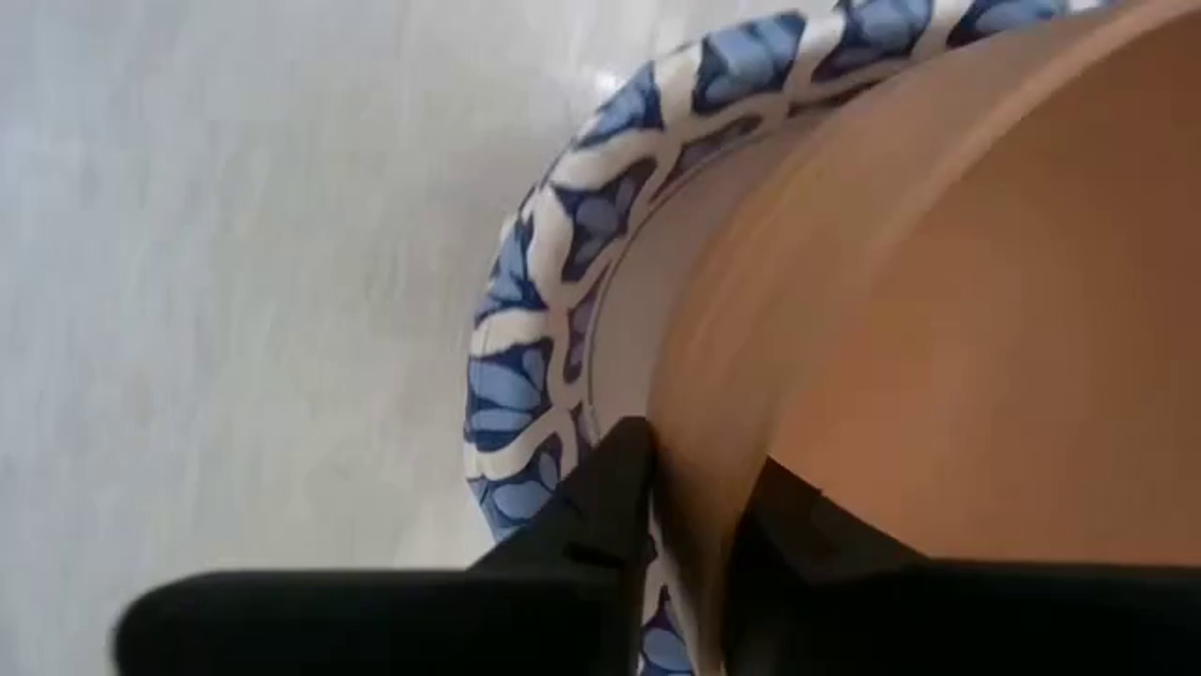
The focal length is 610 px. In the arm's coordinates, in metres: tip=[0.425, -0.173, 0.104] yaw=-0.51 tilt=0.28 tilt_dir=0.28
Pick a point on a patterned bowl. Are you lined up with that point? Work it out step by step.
Patterned bowl: at (526, 376)
Going straight down, the gripper lands at: (606, 379)
Error right in the picture ≈ -0.024 m
Error up in the picture ≈ 0.010 m
Picture right, in the arm's axes = (cos(yaw), sin(yaw)) = (cos(-0.51), sin(-0.51)) = (0.873, -0.488)
Picture up, in the arm's axes = (-sin(yaw), cos(yaw)) = (0.488, 0.873)
Move = error right · picture right + error up · picture up = -0.024 · (0.873, -0.488) + 0.010 · (0.488, 0.873) = (-0.016, 0.020) m
Goal = tip + move = (0.425, -0.173) + (-0.016, 0.020) = (0.409, -0.153) m
Distance to move = √((-0.016)² + 0.020²) = 0.026 m
Lined up (within 0.02 m)? 0.026 ≥ 0.02, so no
